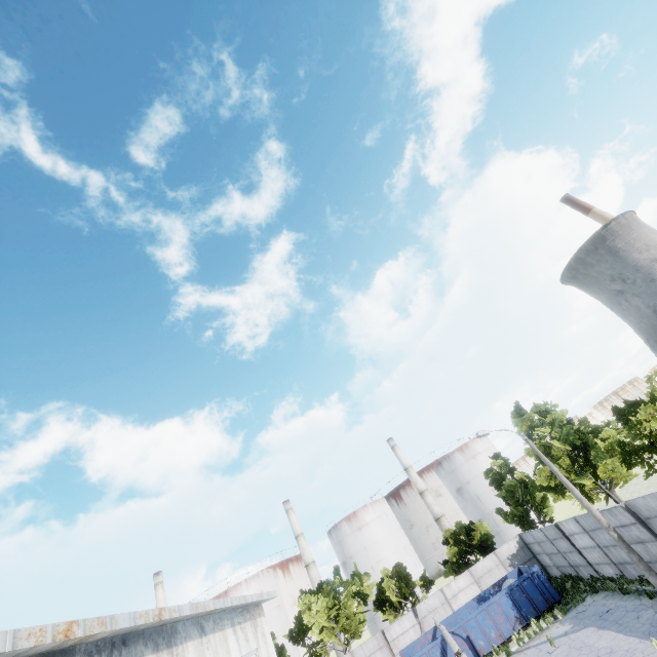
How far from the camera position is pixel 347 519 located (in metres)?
59.5

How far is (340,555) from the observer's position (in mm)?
59000

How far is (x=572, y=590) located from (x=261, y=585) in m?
52.3

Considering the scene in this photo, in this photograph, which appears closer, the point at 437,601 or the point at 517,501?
the point at 437,601

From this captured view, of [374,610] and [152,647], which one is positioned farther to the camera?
[374,610]

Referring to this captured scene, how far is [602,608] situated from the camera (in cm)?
1856

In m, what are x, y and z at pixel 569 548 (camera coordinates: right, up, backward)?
(17.50, -16.00, -23.88)

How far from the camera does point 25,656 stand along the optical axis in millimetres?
3754

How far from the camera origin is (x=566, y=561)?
25.1 m

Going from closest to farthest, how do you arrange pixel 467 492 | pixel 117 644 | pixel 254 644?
pixel 117 644 → pixel 254 644 → pixel 467 492

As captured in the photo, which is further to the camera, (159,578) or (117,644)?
(159,578)

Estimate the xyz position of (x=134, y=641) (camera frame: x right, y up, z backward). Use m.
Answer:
(-3.15, -5.09, -5.35)

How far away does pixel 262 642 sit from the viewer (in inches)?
379

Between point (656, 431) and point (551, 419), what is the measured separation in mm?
6756

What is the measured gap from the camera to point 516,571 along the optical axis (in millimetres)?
27094

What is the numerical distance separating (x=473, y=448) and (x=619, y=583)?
46.6 metres

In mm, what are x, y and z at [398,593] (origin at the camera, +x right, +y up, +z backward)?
(6542, -24689, -30562)

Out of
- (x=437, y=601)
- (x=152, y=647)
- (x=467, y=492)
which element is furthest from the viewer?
(x=467, y=492)

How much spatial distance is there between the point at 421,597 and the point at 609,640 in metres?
16.1

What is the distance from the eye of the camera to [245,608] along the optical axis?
965 cm

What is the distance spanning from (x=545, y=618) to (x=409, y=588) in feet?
47.9

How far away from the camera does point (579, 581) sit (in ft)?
79.7

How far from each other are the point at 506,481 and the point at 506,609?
12.5 m
